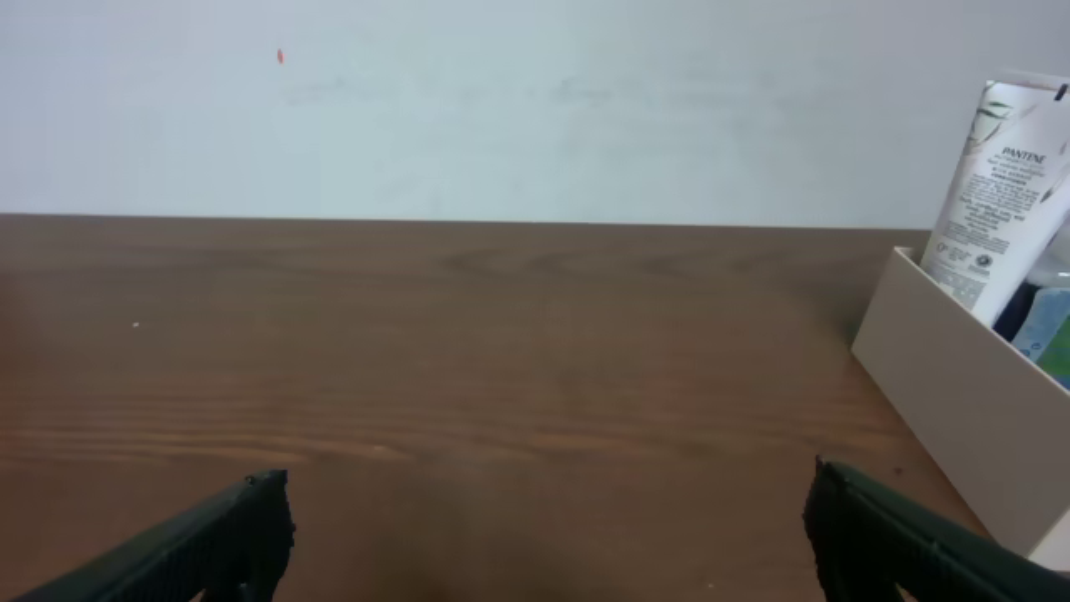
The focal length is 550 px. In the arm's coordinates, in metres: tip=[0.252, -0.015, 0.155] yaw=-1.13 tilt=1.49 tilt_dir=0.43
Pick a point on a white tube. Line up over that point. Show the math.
White tube: at (1008, 194)
Spot straight below the gripper: below the picture
Gap right in the picture: about 0.276 m
Gap up in the picture: about 0.237 m
Picture right, in the arm's axes = (cos(yaw), sin(yaw)) = (cos(-1.13), sin(-1.13)) = (0.427, -0.904)
Picture up, in the arm's axes = (-sin(yaw), cos(yaw)) = (0.904, 0.427)
Move = gap right * picture right + gap up * picture up = 0.276 * (0.427, -0.904) + 0.237 * (0.904, 0.427) = (0.332, -0.148) m
Target = tip + move = (0.252, -0.015) + (0.332, -0.148) = (0.584, -0.163) m
Length of the move = sqrt(0.332^2 + (-0.148)^2) = 0.363 m
Lined up already (within 0.02 m)? 0.363 >= 0.02, so no
